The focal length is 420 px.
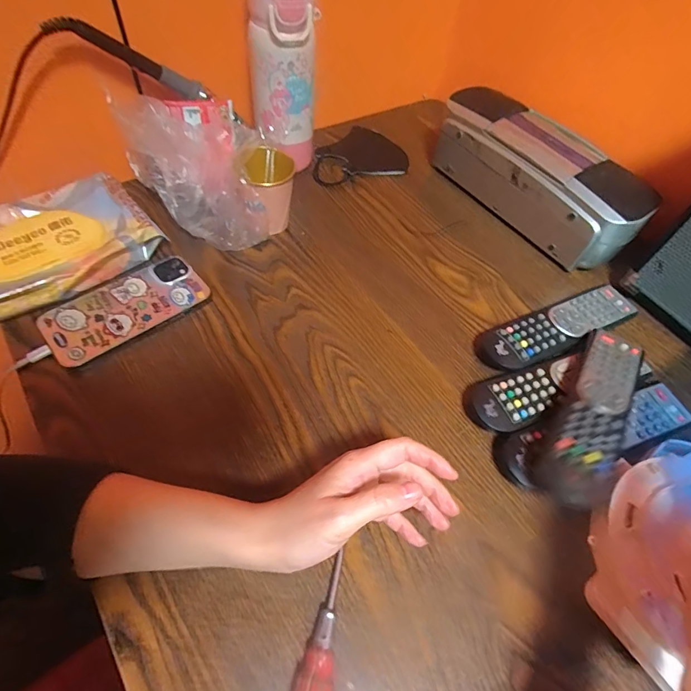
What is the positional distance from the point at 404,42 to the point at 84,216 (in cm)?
51.5

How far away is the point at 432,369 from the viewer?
41.5 cm

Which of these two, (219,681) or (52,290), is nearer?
(219,681)

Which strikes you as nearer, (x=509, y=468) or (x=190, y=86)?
(x=509, y=468)

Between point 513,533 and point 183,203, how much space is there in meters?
0.45

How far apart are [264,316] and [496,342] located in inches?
9.20

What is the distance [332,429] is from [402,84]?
1.934 feet

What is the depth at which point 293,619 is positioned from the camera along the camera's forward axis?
0.29m

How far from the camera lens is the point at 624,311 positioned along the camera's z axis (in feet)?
1.49

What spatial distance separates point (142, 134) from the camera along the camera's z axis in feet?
1.42

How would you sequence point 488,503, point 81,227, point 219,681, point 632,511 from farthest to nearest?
point 81,227
point 488,503
point 632,511
point 219,681

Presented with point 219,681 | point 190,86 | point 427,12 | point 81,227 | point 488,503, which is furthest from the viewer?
point 427,12

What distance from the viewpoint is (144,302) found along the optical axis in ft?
1.37

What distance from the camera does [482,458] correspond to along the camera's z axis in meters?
0.36

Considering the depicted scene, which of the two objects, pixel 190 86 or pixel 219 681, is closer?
pixel 219 681

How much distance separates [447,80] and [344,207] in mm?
359

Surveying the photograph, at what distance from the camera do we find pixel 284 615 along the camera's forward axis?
0.940 feet

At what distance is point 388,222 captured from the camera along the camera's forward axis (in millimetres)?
543

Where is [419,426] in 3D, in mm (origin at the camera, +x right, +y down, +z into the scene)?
(67, 73, 378)

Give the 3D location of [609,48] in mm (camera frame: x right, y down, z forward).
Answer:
(478, -539, 760)

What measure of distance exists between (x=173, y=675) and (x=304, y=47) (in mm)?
550

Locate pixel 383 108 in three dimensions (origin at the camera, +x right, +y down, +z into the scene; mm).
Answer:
(62, -390, 693)

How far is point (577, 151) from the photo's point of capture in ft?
1.62
